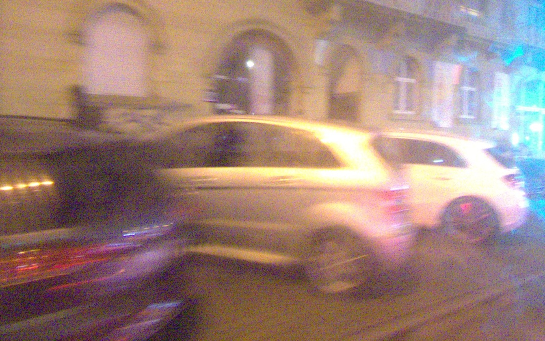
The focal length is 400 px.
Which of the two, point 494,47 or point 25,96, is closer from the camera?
point 25,96

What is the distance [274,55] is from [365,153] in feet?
30.5

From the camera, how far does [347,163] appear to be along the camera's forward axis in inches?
144

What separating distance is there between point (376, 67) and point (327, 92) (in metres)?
1.82

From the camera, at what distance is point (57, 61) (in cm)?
747

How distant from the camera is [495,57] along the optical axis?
1559 centimetres

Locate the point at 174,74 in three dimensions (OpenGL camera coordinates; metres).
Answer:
(-2.19, 2.06, -8.77)

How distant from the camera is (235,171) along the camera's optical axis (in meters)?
3.91

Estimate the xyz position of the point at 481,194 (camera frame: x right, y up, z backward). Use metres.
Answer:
(2.69, -0.28, -5.36)

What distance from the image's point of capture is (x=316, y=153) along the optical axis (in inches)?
149

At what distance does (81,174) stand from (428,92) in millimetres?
13427

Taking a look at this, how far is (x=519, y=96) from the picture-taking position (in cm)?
1687

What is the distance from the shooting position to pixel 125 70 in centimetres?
836

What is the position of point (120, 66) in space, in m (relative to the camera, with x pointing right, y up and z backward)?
(-3.22, 2.11, -8.30)

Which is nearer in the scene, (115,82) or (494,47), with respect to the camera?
(115,82)

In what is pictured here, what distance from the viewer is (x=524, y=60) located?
15971mm

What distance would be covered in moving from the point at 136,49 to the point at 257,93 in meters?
3.28

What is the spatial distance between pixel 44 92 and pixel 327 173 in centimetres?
627

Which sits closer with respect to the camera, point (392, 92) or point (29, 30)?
point (29, 30)

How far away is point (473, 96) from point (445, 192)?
1225 cm

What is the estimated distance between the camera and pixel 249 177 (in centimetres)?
388

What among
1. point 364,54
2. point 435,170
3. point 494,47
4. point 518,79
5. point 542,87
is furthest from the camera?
point 542,87

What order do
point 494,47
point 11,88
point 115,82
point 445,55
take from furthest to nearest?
point 494,47, point 445,55, point 115,82, point 11,88
